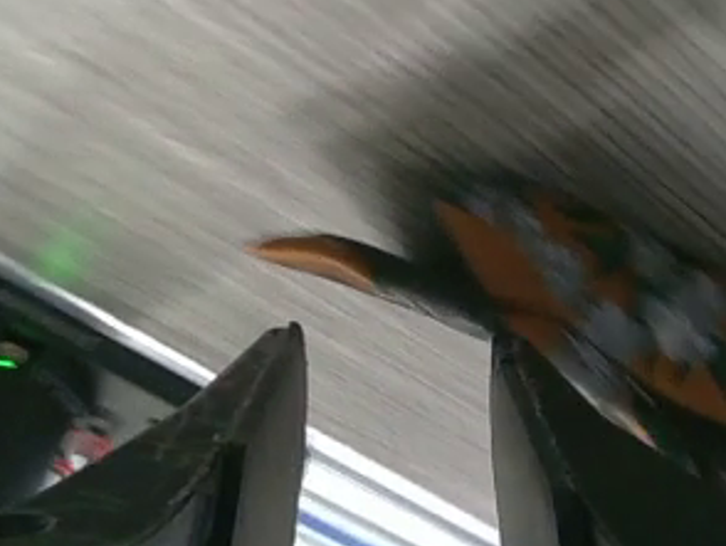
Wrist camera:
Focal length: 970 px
(1) When you look at this picture and think about how far things are from the camera, which would you say is nearer, pixel (438, 332) or pixel (430, 107)? Reply in plain English.
Solution: Pixel (430, 107) is nearer the lens.
(2) Does the gap between the lens and pixel (267, 87) exceed 40 cm?
Solution: no
(3) Depth to pixel (164, 33), please. Reply in plain English.
Solution: Approximately 18.1 cm.
